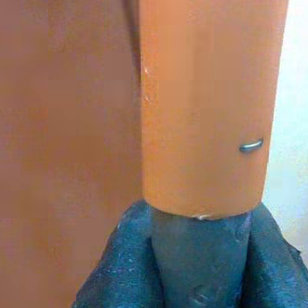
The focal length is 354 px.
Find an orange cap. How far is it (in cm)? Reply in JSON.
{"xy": [211, 100], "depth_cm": 5.5}
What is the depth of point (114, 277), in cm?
6.6
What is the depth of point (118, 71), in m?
0.288
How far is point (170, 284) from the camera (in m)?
0.069
